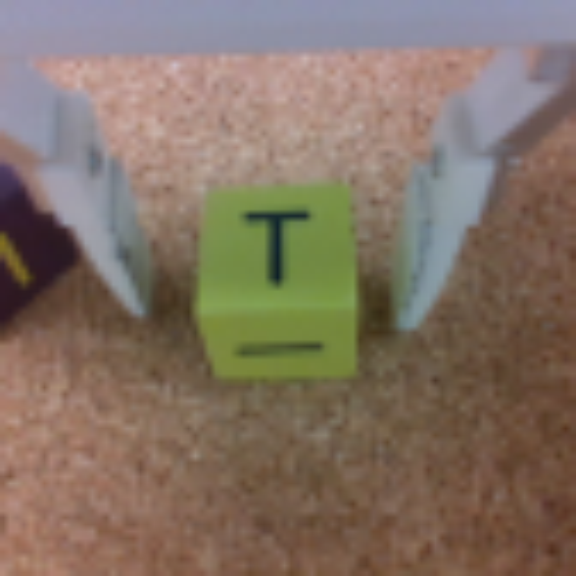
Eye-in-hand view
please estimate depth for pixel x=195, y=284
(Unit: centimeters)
18.8
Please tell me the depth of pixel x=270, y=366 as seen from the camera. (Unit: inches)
6.6
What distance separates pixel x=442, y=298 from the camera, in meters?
0.184
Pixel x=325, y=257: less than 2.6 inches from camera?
no
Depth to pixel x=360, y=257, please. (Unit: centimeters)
19.2
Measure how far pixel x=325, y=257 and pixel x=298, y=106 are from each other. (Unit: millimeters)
87
